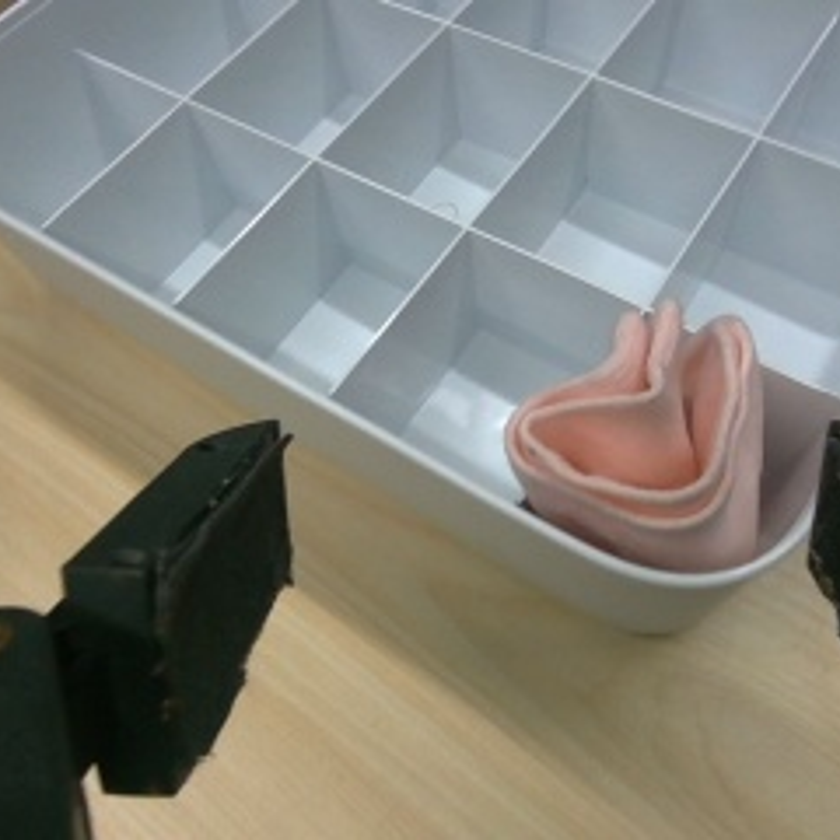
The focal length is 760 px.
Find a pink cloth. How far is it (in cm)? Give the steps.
Pixel: (631, 442)
Opposite edges: (509, 437), (761, 437)
Apparent size = 761 - 509 = 252 px
Actual size ≈ 6.0 cm
Distance = focal length * actual size / apparent size = 760 * 6.0 / 252 = 18.1 cm
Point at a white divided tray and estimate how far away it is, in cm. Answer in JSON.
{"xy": [365, 194], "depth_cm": 25.6}
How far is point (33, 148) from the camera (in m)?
0.29
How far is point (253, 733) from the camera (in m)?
0.23
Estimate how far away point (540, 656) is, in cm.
23.0
